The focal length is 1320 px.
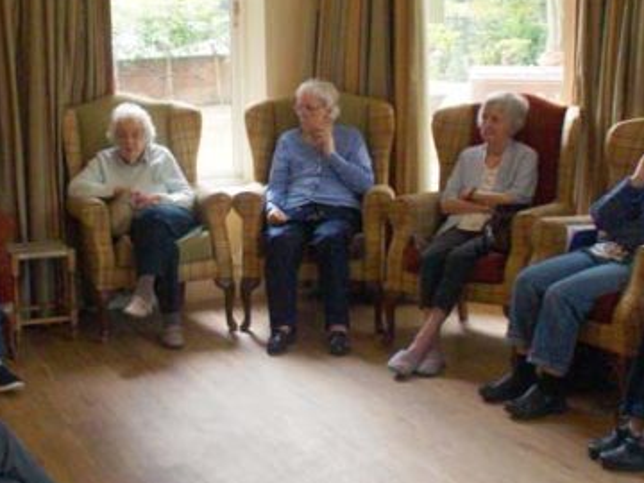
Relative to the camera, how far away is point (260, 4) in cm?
625

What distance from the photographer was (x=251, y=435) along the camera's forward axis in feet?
14.3

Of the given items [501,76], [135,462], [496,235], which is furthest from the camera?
[501,76]

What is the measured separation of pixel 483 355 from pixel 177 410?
1316 millimetres

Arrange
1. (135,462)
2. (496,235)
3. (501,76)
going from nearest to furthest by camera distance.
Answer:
(135,462) < (496,235) < (501,76)

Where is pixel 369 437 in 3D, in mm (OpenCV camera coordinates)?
(153, 634, 4316)

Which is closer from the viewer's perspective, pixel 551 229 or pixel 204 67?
pixel 551 229

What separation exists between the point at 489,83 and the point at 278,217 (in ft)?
4.28

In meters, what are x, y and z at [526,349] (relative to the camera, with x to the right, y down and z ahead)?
(0.71, 0.37, 4.62)

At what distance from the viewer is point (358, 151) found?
5.69 metres

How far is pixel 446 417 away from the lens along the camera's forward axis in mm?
4500

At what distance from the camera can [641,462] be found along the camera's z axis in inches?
157

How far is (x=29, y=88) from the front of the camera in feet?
18.7

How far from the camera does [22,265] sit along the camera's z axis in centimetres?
581

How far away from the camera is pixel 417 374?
4.96 m

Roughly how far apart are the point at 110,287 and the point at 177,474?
1595mm

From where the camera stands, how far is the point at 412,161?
604 cm

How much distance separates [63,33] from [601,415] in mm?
2827

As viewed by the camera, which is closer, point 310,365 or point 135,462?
point 135,462

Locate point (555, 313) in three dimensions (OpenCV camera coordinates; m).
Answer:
(0.77, 0.24, 4.43)

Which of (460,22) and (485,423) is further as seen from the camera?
(460,22)

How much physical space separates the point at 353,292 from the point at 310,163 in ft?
2.46

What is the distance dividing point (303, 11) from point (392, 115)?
71 centimetres
